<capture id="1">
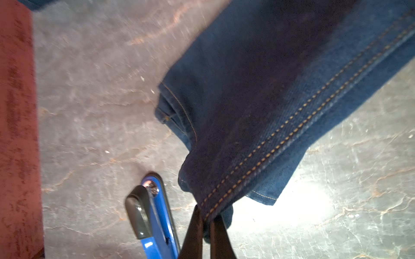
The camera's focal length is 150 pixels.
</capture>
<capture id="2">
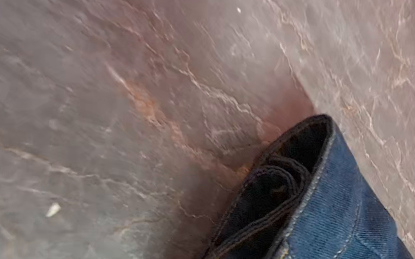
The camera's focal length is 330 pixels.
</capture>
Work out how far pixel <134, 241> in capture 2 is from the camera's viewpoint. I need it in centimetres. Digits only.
16.3
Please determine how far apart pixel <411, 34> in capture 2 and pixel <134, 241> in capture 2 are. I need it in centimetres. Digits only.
32.4
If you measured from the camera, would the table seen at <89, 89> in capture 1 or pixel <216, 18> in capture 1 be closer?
pixel <216, 18> in capture 1
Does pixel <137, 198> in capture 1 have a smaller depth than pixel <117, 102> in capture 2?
no
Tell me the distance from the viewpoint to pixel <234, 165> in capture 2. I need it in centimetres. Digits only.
20.4
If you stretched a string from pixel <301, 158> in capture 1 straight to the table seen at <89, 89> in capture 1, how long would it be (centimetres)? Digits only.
39.0
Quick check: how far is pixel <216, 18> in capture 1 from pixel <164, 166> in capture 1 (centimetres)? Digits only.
24.7
